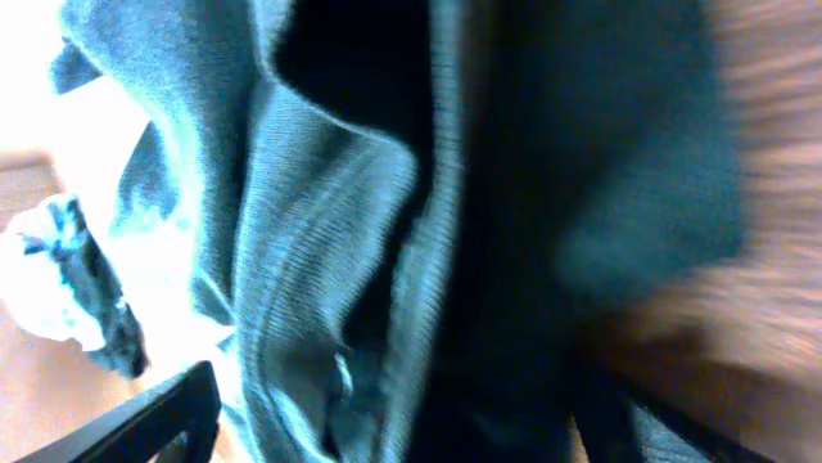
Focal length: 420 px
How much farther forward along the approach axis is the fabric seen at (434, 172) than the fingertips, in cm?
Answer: Around 1.1 cm forward.
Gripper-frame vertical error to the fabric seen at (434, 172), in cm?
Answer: Move the gripper 4.6 cm up.
